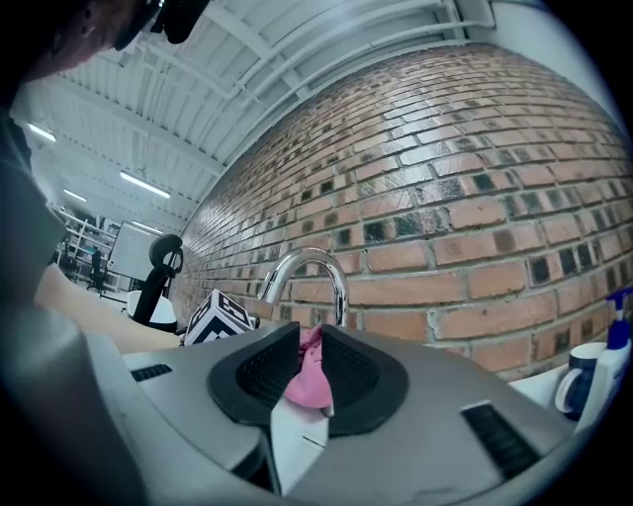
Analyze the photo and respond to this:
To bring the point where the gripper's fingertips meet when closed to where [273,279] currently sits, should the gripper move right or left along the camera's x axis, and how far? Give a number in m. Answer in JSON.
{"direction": "left", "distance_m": 0.034}

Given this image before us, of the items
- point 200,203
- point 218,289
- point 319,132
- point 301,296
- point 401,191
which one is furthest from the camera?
point 200,203

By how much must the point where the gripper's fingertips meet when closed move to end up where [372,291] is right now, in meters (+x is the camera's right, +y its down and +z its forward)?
(0.118, 0.025, 0.164)

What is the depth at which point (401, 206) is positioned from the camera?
0.925ft

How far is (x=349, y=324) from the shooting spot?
273 mm

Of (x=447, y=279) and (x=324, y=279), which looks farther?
(x=324, y=279)

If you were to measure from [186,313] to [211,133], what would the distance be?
84.37 inches

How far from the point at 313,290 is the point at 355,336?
0.889ft

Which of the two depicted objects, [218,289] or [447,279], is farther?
[218,289]

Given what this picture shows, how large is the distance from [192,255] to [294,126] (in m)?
1.542

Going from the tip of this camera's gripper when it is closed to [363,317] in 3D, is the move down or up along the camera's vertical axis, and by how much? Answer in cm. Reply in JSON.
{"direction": "down", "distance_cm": 7.5}

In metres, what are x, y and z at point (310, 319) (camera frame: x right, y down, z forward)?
(-0.010, 0.161, 0.329)

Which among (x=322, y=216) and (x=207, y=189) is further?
(x=207, y=189)

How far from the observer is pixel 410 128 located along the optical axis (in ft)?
1.015

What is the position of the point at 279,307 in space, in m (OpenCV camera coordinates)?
(-0.097, 0.159, 0.394)

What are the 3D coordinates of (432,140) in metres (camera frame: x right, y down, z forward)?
(0.299, -0.278, 0.266)

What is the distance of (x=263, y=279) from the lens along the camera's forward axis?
0.472 meters

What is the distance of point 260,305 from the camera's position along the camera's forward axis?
0.443 metres

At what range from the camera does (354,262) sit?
0.310m

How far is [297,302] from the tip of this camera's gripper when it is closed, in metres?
0.272

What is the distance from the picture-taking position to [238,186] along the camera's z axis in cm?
97.6

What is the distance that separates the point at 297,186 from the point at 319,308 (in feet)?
1.396

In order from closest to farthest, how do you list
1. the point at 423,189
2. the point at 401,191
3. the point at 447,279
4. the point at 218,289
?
the point at 447,279 < the point at 423,189 < the point at 401,191 < the point at 218,289

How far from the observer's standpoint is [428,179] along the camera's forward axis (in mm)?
257

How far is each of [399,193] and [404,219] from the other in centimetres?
6.9

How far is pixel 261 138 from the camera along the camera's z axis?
3.752 ft

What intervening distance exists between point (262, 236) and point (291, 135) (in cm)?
65.1
